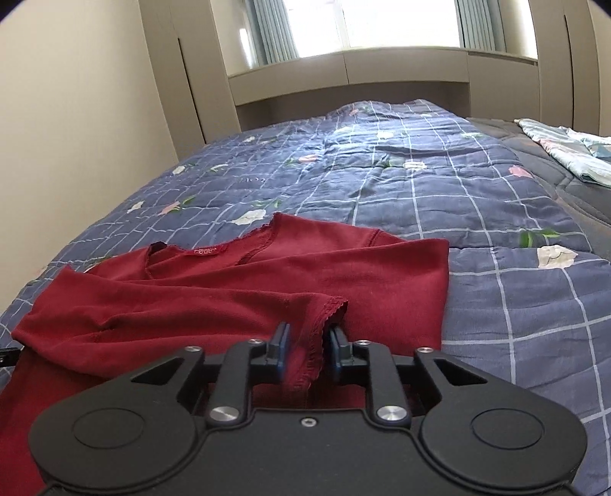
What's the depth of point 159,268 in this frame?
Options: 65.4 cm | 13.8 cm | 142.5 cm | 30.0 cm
30.0 cm

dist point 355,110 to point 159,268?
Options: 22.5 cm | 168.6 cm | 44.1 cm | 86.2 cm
86.2 cm

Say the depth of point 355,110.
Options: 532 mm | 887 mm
887 mm

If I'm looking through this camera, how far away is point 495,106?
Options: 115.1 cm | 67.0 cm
115.1 cm

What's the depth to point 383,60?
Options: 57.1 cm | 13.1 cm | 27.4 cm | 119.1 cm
119.1 cm

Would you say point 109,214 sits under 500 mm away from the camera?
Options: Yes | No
No

